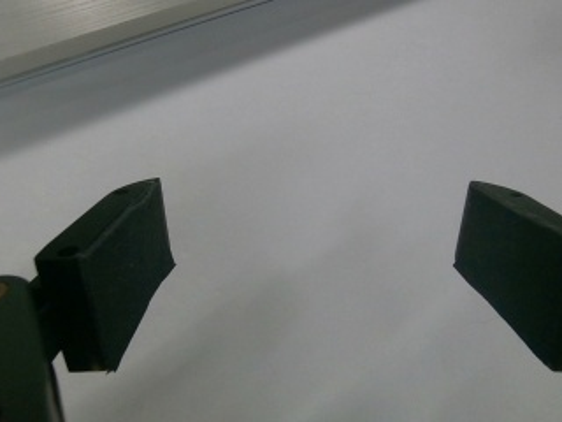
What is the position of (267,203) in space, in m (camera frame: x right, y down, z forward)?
(-0.006, -0.003, 0.163)

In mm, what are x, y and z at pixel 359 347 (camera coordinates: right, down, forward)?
(28, 48, 133)

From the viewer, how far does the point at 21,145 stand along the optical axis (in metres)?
0.167

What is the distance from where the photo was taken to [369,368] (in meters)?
0.129

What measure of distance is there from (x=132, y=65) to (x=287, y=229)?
12.5 centimetres

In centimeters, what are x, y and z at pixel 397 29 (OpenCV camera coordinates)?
(7.4, -11.5, 23.8)

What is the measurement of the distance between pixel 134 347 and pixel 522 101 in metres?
0.231

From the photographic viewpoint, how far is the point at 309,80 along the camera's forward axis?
0.680ft

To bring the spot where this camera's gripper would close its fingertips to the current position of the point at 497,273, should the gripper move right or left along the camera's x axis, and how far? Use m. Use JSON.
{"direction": "right", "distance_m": 0.039}

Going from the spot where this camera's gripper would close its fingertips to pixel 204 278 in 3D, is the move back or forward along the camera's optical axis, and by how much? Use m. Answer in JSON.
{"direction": "forward", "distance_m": 0.030}

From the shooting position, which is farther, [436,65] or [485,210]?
[436,65]

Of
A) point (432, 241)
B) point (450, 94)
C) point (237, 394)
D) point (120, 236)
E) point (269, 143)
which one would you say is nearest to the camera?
point (120, 236)

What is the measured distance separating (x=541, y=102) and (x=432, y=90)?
6.4cm

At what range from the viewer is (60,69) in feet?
0.639

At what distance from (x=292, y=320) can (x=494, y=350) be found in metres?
0.074

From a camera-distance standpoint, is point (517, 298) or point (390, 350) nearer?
point (517, 298)

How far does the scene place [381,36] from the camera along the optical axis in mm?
233

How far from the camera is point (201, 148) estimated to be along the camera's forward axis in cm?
17.5

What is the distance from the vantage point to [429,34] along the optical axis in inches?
9.37

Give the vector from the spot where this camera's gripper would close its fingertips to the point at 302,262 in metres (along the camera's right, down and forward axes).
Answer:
(-0.004, 0.014, 0.037)

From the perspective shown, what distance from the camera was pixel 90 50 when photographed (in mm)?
197

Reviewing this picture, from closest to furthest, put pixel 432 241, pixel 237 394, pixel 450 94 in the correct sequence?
pixel 237 394
pixel 432 241
pixel 450 94

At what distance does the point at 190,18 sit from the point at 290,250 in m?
0.154

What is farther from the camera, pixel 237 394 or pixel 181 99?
pixel 181 99

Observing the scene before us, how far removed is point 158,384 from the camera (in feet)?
0.397

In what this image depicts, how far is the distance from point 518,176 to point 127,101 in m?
0.195

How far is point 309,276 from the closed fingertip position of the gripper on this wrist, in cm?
3.9
